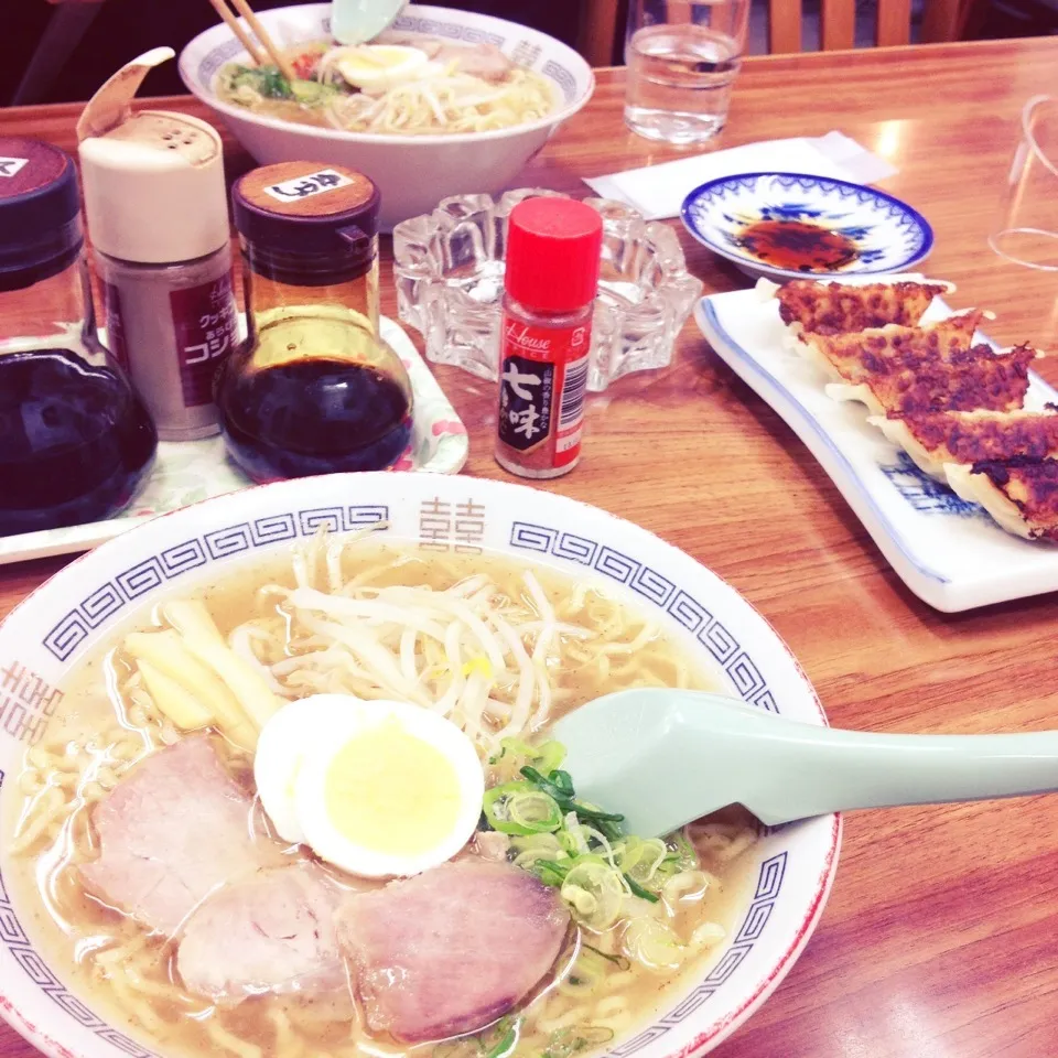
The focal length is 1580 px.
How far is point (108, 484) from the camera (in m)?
0.446
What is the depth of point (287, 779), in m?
0.394
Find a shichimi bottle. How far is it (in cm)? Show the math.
Position in the image: (547, 335)
Opposite edges: (536, 476), (558, 198)
Size in pixels = √((558 - 536)² + (476 - 198)²) = 279 px
Real size ≈ 8.2 cm
Distance = focal length × real size / size in pixels = 1580 × 8.2 / 279 = 46.4 cm
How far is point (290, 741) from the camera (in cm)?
39.8
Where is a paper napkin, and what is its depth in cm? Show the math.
Position in the image: (734, 161)
Opposite edges: (593, 190), (884, 159)
Size in pixels = √((884 - 593)² + (190 - 159)²) = 293 px
Real size ≈ 12.7 cm
Distance = focal length × real size / size in pixels = 1580 × 12.7 / 293 = 68.5 cm
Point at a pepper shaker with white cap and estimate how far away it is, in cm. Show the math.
Position in the image: (160, 249)
Opposite edges: (133, 61), (190, 438)
Size in pixels = √((190 - 133)² + (438 - 61)²) = 381 px
Real size ≈ 10.9 cm
Distance = focal length × real size / size in pixels = 1580 × 10.9 / 381 = 45.2 cm
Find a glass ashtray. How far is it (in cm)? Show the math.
Position in the image: (475, 285)
Opposite edges: (393, 270), (695, 301)
Size in pixels = √((695 - 393)² + (301 - 270)²) = 304 px
Real size ≈ 10.7 cm
Distance = focal length × real size / size in pixels = 1580 × 10.7 / 304 = 55.6 cm
